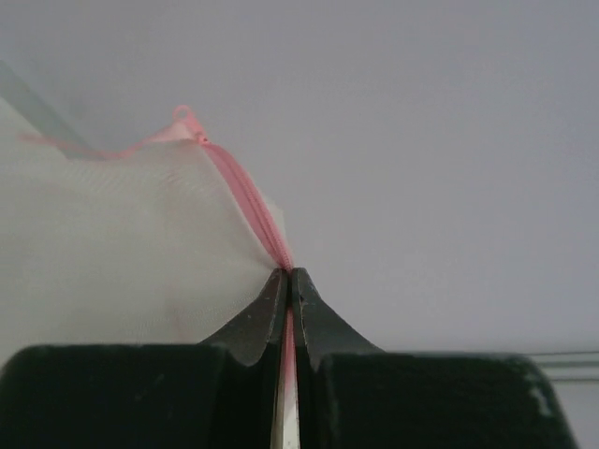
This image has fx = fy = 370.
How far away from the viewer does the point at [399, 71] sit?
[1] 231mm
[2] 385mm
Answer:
[1] 231mm
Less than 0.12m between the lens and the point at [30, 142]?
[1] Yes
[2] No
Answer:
[2] No
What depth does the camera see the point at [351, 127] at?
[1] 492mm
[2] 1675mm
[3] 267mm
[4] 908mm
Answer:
[3] 267mm
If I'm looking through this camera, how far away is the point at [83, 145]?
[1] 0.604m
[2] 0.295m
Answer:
[2] 0.295m
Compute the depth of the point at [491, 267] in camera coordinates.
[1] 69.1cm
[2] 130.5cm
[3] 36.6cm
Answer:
[3] 36.6cm
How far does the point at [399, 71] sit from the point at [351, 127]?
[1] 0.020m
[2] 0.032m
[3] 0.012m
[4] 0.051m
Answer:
[4] 0.051m
